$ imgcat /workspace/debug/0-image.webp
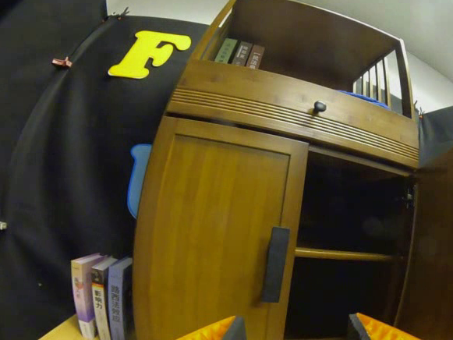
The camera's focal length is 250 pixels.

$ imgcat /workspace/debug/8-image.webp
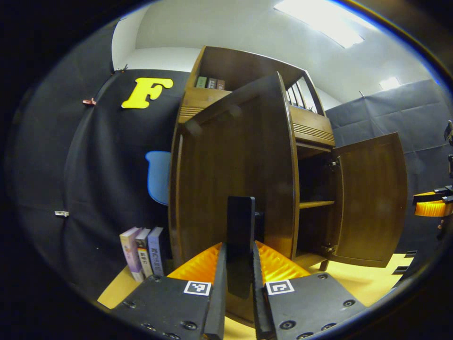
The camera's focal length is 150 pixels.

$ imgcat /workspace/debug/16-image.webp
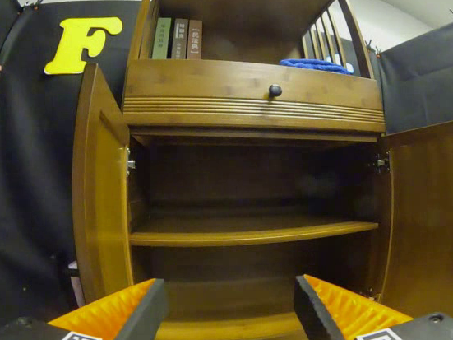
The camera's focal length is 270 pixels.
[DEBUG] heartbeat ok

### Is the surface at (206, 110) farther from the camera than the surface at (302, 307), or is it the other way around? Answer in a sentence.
Of the surface at (206, 110) and the surface at (302, 307), the one farther from the camera is the surface at (206, 110).

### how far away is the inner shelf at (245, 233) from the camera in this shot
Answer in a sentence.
In this image, the depth of the inner shelf at (245, 233) is roughly 512 millimetres.

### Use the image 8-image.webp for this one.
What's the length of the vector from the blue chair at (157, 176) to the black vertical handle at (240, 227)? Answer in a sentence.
As the crow flies, the blue chair at (157, 176) to the black vertical handle at (240, 227) is 714 millimetres.

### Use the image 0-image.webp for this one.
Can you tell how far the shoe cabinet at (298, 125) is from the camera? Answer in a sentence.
The shoe cabinet at (298, 125) has a depth from the camera of 455 millimetres.

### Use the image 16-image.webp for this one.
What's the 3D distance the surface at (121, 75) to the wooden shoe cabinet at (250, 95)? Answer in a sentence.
A string stretched from the surface at (121, 75) to the wooden shoe cabinet at (250, 95) would measure 609 millimetres.

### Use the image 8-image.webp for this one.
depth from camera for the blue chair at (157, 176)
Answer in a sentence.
From the lens, the blue chair at (157, 176) is about 725 millimetres away.

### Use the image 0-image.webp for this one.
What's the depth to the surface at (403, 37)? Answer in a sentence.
Judging by eye, the surface at (403, 37) is 1636 millimetres from the camera.

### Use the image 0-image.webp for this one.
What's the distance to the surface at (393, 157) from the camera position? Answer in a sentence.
The image puts the surface at (393, 157) at a depth of 456 millimetres.

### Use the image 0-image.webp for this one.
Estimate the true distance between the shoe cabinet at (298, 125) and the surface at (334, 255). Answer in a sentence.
The 3D distance between the shoe cabinet at (298, 125) and the surface at (334, 255) comes to 307 millimetres.

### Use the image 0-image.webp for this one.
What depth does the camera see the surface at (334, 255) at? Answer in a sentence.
The depth of the surface at (334, 255) is 444 millimetres.

